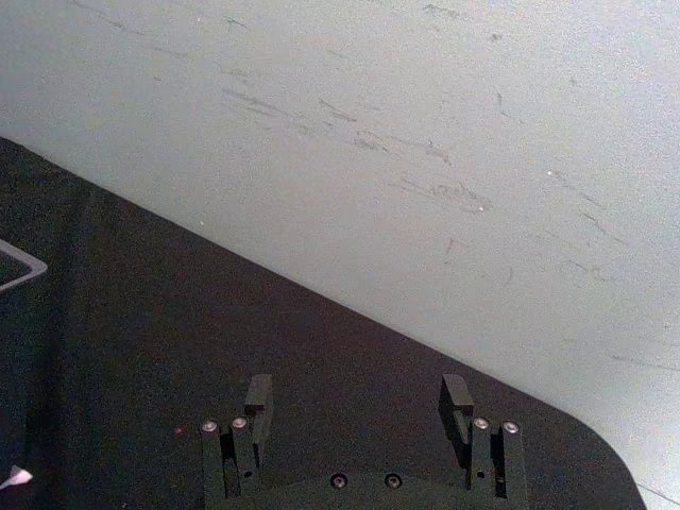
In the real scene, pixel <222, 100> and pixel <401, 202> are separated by 20.3 centimeters, point to point.
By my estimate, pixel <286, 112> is 40.0 centimeters from the camera.
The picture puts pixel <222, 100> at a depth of 41.3 centimeters.
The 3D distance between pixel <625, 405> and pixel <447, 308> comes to 19.8 centimeters.
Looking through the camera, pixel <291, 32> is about 37.3 centimeters away.
